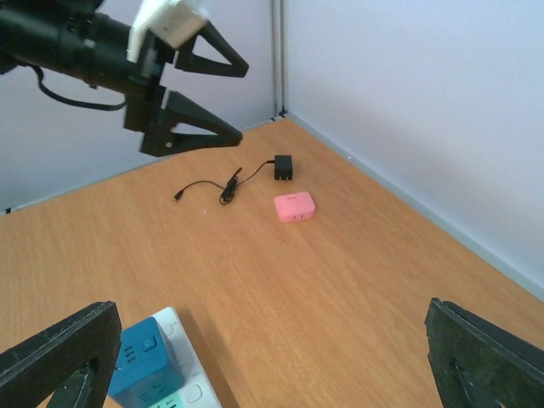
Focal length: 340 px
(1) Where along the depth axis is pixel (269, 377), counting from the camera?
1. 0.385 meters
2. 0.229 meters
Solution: 1. 0.385 meters
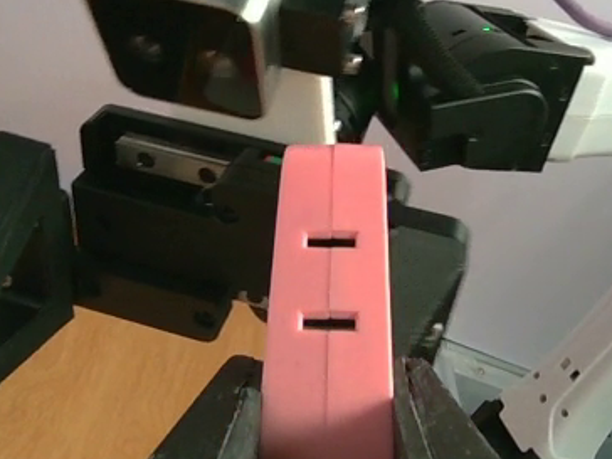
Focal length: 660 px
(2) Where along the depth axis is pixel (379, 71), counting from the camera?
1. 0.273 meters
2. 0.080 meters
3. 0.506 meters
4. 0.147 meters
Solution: 1. 0.273 meters
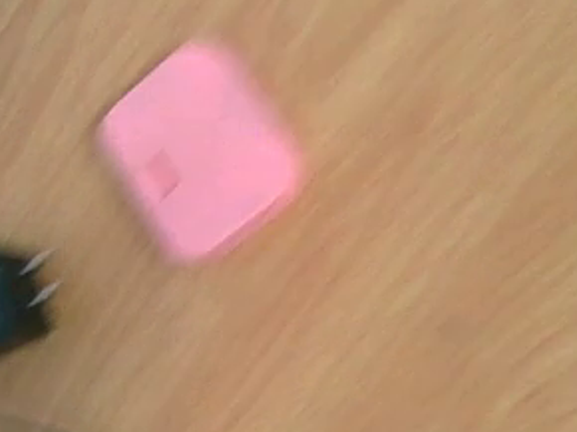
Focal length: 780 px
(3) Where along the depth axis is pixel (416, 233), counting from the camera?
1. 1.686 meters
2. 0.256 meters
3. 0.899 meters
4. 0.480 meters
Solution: 2. 0.256 meters
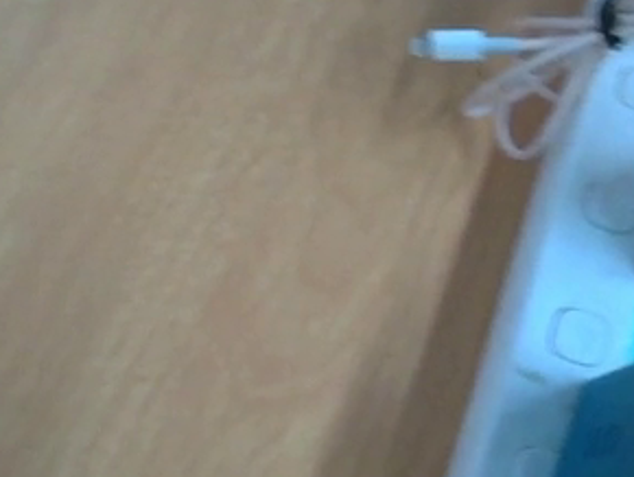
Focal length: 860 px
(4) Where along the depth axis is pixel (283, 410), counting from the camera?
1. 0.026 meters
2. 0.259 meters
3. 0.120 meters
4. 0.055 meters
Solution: 2. 0.259 meters
